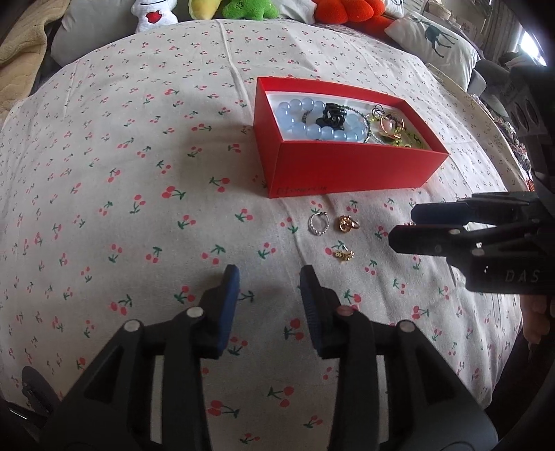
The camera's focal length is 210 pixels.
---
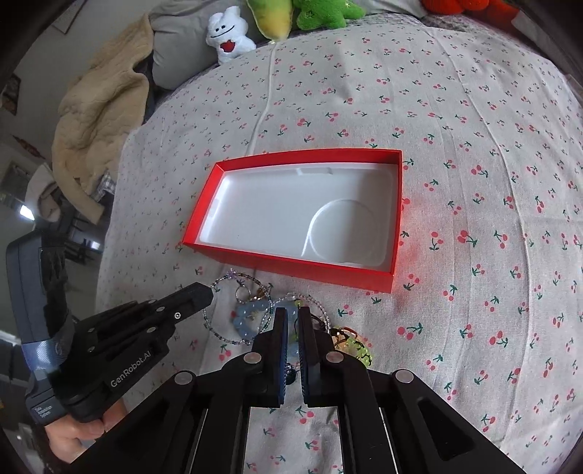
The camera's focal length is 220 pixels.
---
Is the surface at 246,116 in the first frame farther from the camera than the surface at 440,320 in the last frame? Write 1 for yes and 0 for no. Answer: 1
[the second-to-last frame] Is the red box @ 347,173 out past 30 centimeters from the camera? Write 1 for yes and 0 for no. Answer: 0
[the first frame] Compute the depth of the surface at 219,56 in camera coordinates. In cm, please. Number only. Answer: 25.8
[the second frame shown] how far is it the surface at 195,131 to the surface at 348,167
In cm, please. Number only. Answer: 34.1
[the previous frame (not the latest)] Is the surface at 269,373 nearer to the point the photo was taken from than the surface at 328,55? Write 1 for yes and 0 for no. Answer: 1
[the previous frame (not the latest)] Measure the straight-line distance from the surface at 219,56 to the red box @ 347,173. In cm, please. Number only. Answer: 28.1
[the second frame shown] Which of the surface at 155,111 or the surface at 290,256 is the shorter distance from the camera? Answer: surface at 290,256
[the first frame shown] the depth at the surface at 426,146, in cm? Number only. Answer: 16.8
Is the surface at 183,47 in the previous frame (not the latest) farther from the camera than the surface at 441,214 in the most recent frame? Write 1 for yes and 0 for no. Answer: 1
